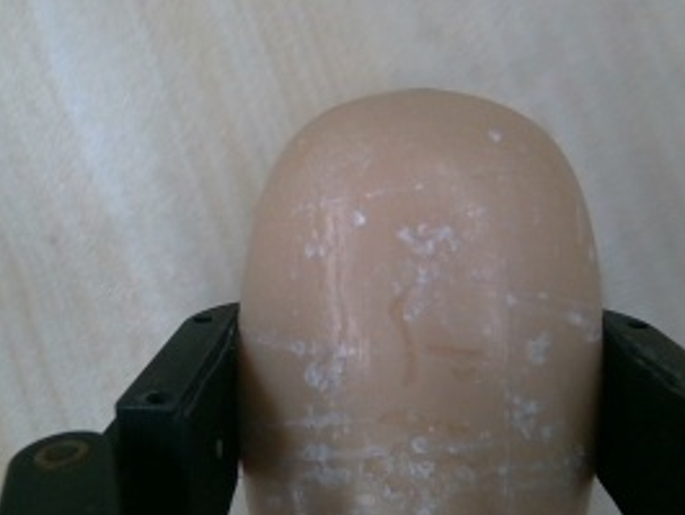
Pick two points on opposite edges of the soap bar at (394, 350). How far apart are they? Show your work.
Actual size: about 4.8 cm
Edges: (241, 350), (598, 350)
Apparent size = 598 - 241 = 357 px
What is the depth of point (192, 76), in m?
0.107
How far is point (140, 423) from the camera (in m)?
0.062
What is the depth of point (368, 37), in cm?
10.8
